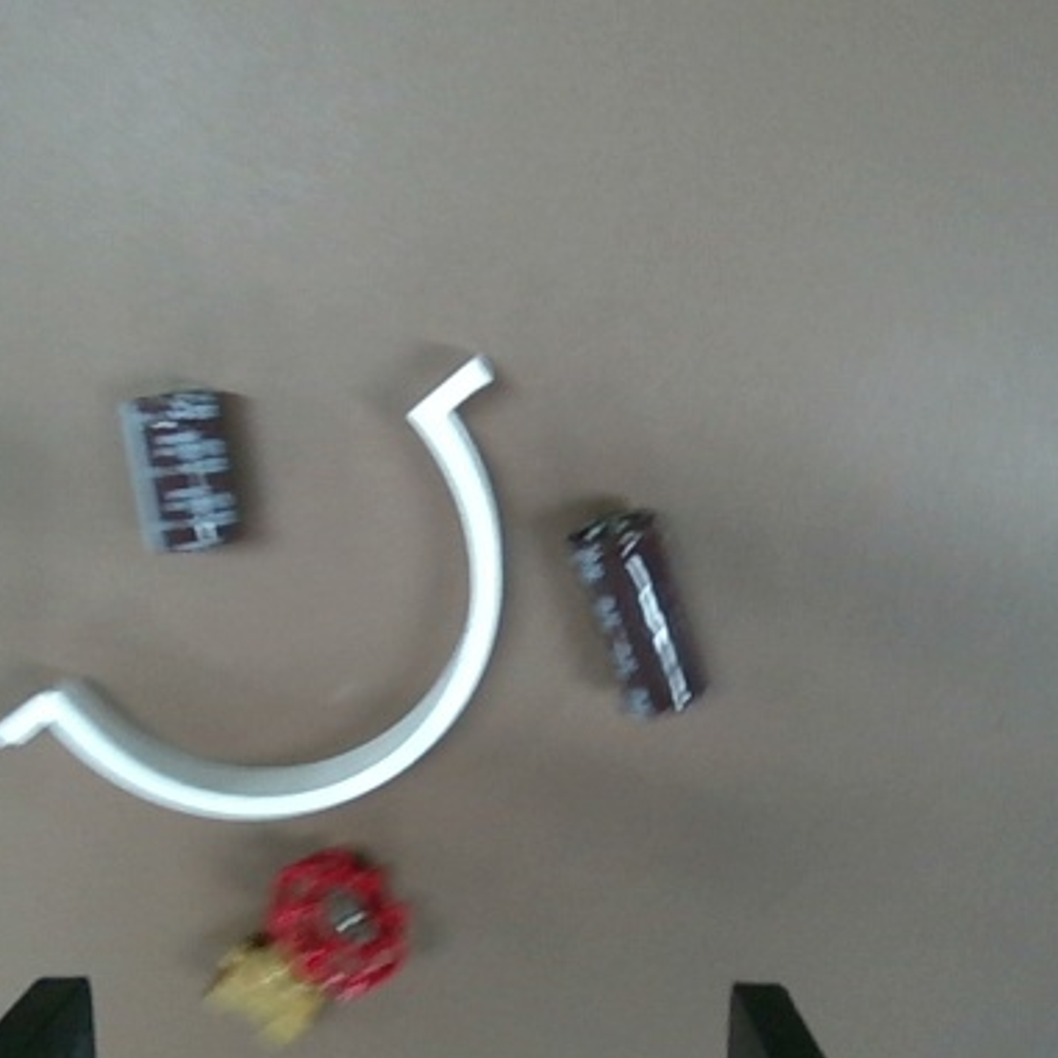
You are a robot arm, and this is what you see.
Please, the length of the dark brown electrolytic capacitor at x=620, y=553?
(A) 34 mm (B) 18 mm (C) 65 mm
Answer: (C)
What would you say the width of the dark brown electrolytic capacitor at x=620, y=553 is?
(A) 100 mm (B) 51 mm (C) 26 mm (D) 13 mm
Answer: (C)
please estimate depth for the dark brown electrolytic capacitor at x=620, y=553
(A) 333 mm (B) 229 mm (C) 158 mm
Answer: (A)
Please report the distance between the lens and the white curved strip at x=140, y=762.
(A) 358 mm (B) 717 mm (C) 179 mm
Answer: (A)
